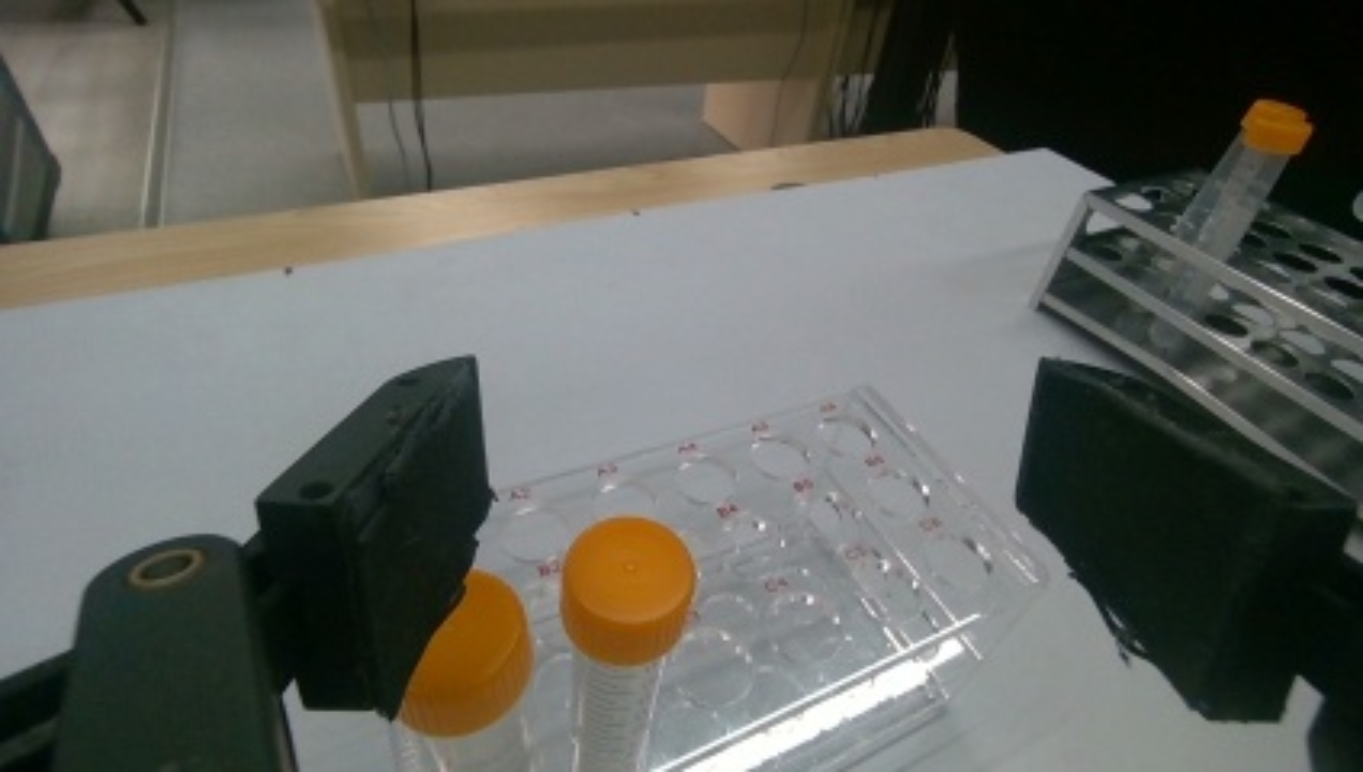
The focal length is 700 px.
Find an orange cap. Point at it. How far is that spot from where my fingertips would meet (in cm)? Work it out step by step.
Where the fingertips would meet: pixel (743, 398), depth ≈ 11.2 cm
Orange cap: pixel (628, 564), depth ≈ 10.7 cm
Forward = object depth - fingertip depth = 10.7 - 11.2 = -0.5 cm
Right of the fingertips ≈ -1.8 cm
Down from the fingertips ≈ 2.5 cm
Straight-line distance = √(forward² + right² + down²) = √((-0.5)² + (-1.8)² + 2.5²) = 3.1 cm
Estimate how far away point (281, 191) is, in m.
1.802
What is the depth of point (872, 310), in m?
0.388
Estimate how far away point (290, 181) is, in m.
1.846
